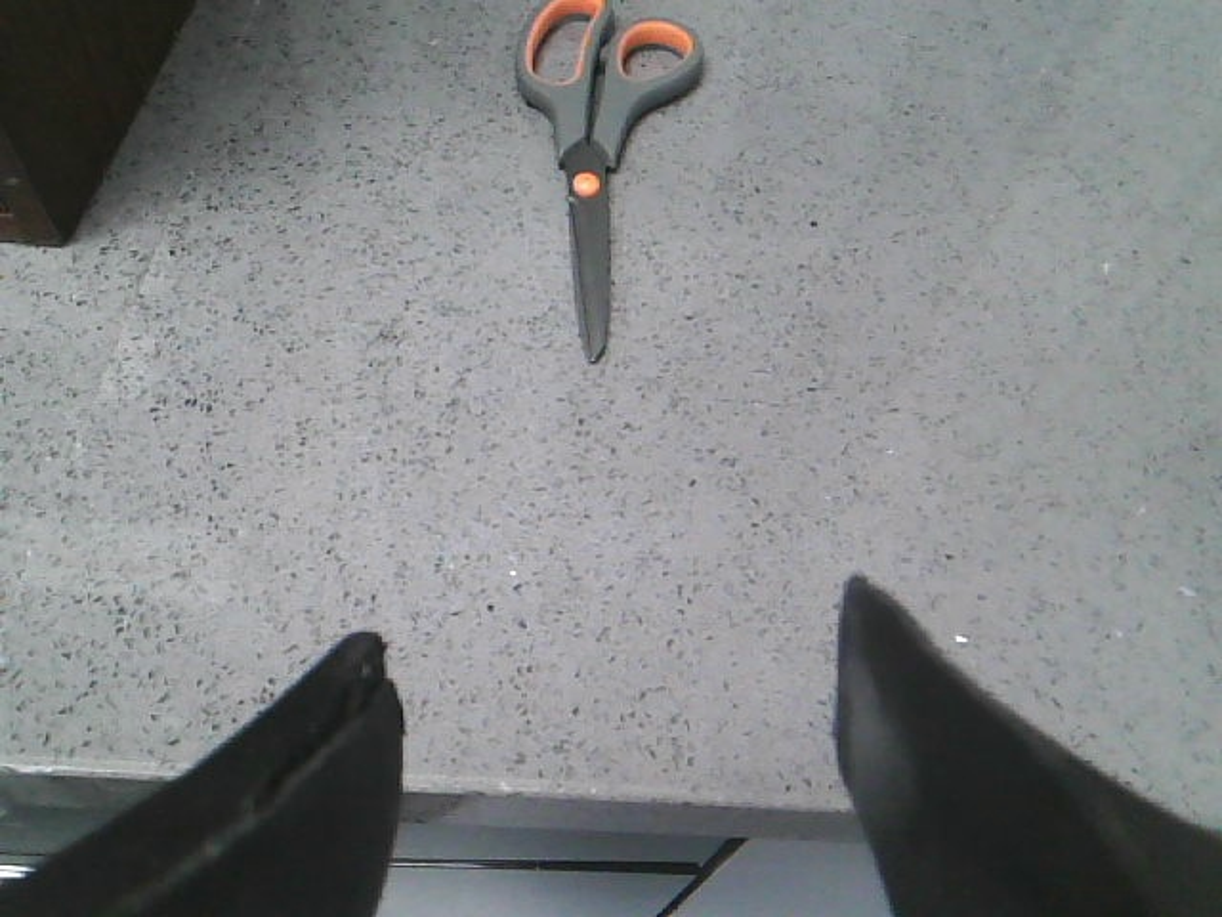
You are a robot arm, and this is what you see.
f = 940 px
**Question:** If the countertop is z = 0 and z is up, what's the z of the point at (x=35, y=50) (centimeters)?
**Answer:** It's 5.7 cm up.

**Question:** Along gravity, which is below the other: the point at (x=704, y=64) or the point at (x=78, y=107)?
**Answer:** It's the point at (x=704, y=64).

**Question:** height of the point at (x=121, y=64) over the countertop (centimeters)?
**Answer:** It's 2.1 cm up.

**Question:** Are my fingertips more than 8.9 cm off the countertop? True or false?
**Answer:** true

